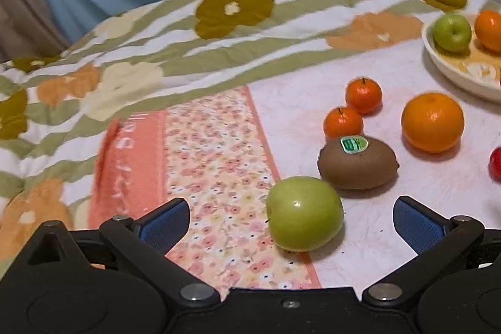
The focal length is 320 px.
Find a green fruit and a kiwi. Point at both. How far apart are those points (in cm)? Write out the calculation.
Green fruit: at (304, 209), depth: about 20.5 cm
Kiwi: at (350, 162), depth: about 24.0 cm
Gap across the image: about 4.5 cm
Depth gap = 24.0 - 20.5 = 3.5 cm
Distance = sqrt(gap across the image^2 + depth gap^2) = sqrt(4.5^2 + 3.5^2) = 5.7 cm
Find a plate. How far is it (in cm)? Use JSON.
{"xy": [487, 71], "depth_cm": 34.1}
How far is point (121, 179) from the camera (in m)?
0.288
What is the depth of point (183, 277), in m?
0.066
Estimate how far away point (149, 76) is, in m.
0.772
